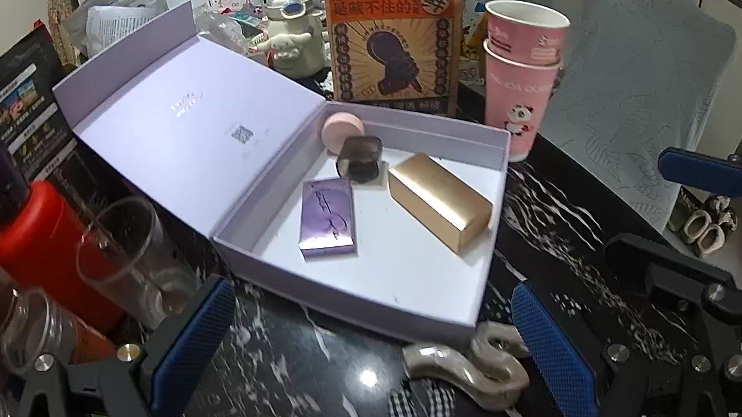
Please say whether the gold box at (x=451, y=209) is narrow enough for gripper fingers that open to 10 cm.
yep
Look at the gold box at (x=451, y=209): is the lavender box at (x=218, y=136) to its left or its right in the photo?
left
Reply with right or left: which side of the brown bag at (x=395, y=15) is the lavender box at (x=218, y=136) on in the image?
left
